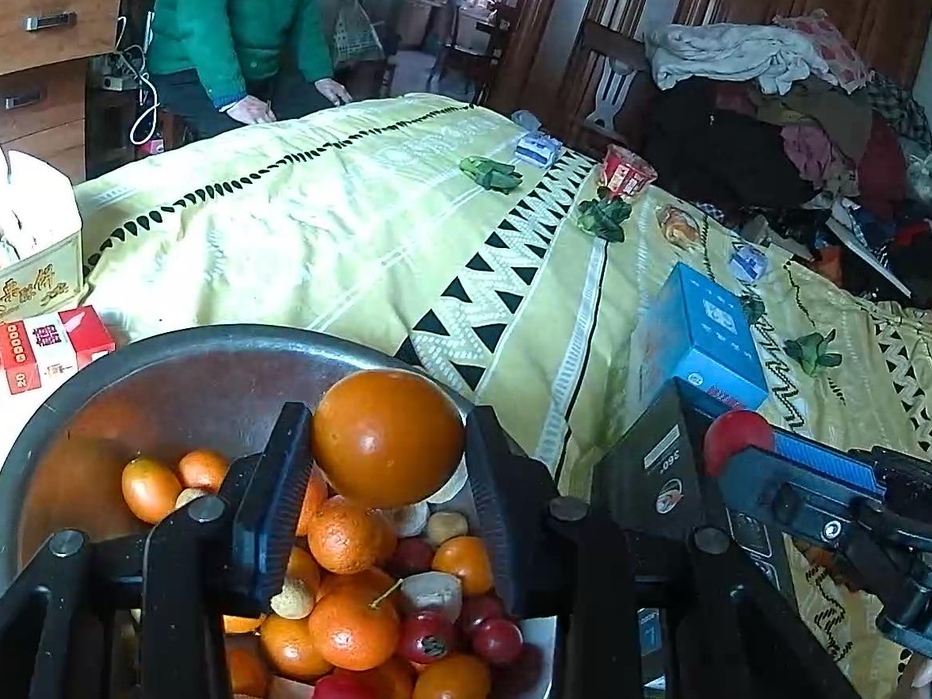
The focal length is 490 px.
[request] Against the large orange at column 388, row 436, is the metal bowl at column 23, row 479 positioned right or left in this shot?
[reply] left
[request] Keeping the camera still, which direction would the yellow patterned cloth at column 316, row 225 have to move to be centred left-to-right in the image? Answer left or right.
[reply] right
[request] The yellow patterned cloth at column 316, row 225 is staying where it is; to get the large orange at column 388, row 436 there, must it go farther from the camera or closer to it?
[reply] farther
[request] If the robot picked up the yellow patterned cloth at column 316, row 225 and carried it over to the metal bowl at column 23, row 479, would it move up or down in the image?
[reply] down
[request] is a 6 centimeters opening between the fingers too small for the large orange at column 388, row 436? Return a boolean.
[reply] false
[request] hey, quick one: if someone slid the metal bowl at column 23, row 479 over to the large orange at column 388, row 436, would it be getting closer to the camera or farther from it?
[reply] closer
